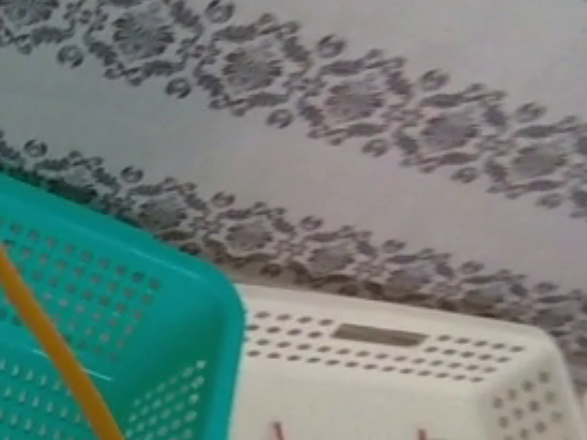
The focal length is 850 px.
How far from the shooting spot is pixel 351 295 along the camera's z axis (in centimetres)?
61.3

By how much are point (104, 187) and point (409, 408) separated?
27.3cm

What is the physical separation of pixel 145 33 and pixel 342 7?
97mm

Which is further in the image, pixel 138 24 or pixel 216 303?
pixel 216 303

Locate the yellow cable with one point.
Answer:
(72, 372)

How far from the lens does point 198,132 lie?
476 mm

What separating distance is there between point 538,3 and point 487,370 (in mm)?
295

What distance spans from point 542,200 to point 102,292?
269 mm

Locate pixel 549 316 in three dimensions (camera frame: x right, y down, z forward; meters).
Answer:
(0.180, 0.069, 0.646)

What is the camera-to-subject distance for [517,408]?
2.047 ft

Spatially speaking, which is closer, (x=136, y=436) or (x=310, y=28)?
(x=310, y=28)

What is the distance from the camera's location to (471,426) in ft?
2.096

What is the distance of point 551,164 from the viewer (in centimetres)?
51.4

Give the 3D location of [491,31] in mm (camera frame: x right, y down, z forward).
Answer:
(94, -92, 432)

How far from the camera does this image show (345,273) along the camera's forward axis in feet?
1.947

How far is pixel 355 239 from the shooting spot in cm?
56.2

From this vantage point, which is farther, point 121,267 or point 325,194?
point 325,194

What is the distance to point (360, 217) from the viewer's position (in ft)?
1.789
